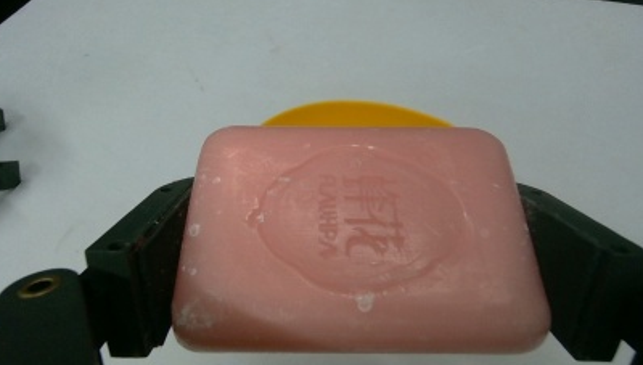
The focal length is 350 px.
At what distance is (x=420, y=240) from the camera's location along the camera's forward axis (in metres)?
0.073

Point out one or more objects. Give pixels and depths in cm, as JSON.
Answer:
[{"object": "orange bowl", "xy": [359, 113], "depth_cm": 18.3}, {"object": "pink soap bar", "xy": [362, 237], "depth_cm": 7.3}]

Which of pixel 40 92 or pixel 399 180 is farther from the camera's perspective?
pixel 40 92

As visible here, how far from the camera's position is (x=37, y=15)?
1.342 feet

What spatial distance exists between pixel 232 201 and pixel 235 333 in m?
0.027

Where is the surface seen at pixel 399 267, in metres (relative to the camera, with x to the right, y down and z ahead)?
(0.015, 0.017, 0.070)

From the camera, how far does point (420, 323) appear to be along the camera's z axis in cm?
6.6

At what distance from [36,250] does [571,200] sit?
346mm

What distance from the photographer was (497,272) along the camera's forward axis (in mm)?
70

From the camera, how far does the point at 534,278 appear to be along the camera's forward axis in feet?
0.234

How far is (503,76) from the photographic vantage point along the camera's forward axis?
246 mm

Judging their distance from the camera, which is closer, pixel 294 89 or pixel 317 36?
pixel 294 89

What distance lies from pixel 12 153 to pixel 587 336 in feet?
1.316

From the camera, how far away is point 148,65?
324 mm

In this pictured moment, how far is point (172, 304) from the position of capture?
69 millimetres

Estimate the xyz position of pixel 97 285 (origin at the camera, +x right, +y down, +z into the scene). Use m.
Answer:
(-0.042, 0.019, 0.064)

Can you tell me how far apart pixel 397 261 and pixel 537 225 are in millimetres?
35

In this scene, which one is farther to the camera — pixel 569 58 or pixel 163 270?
pixel 569 58
